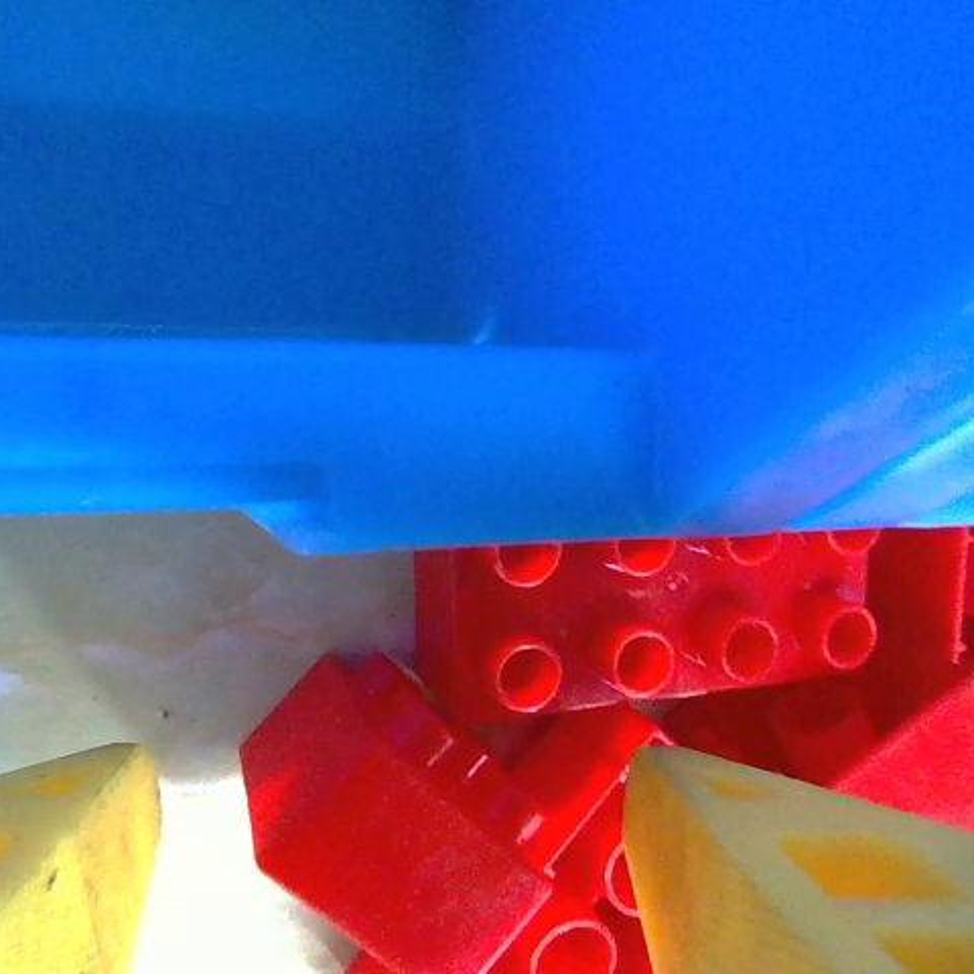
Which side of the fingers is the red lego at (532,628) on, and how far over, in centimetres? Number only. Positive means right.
1.8

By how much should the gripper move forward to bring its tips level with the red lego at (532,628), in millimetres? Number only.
11

